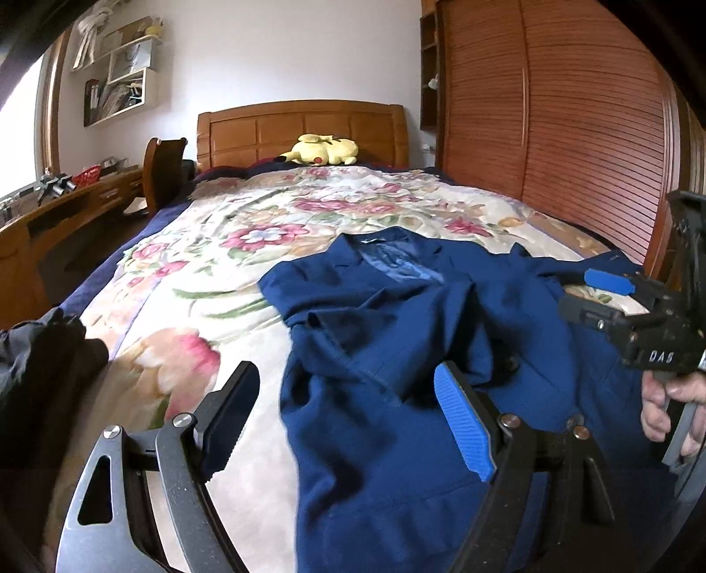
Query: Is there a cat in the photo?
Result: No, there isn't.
Query: Report the depth value at the navy blue suit jacket seen at <397, 353>. Answer in cm. Roughly is fine. Format: JSON
Result: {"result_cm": 22}
Query: At what distance from the camera does the point at <315, 139> appear? Answer in cm. Roughly is fine. Format: JSON
Result: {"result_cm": 142}
Query: How far apart, point to point, are the navy blue suit jacket seen at <397, 353> and the floral bedspread seen at <230, 247>? Answer in cm. Roughly is fine. Format: JSON
Result: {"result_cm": 47}
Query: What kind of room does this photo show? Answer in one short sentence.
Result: It shows a bedroom.
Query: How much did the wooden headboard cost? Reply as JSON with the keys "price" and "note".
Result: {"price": null, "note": "The photo can't show what the headboard cost."}
Query: In this image, which is closer: the point at <478, 195> or the point at <535, 251>? Format: JSON
Result: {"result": "point at <535, 251>"}
